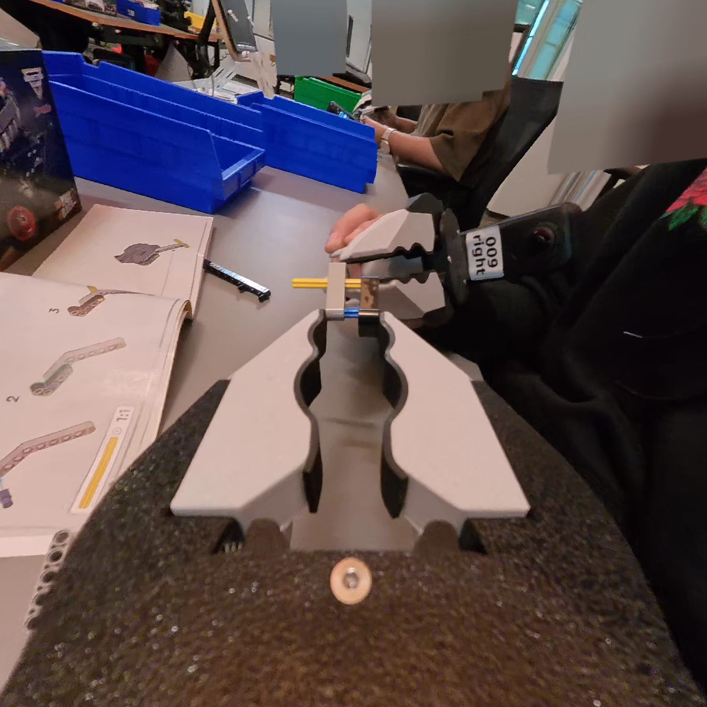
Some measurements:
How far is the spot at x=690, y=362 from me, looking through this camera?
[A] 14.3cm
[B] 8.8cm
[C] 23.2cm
[C]
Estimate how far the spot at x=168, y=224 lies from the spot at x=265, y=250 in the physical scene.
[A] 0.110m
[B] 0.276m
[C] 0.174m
[A]
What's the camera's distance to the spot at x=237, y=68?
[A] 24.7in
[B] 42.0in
[B]
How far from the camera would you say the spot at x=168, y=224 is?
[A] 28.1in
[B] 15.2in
[B]
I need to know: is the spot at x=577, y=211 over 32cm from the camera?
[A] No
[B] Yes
[A]
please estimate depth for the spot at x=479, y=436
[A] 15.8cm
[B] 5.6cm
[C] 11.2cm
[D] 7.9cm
[D]
